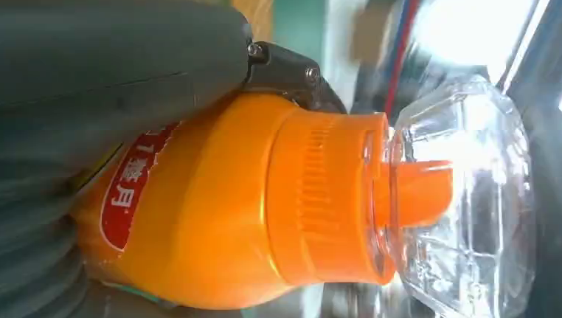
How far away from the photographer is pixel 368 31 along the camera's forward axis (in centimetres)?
106.0

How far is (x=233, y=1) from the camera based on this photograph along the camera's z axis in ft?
1.45

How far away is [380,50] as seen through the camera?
42.36 inches

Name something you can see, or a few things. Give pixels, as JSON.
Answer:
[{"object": "ribbed orange collar", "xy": [327, 198]}, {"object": "red label", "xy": [131, 184]}]

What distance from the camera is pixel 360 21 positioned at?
105.5cm
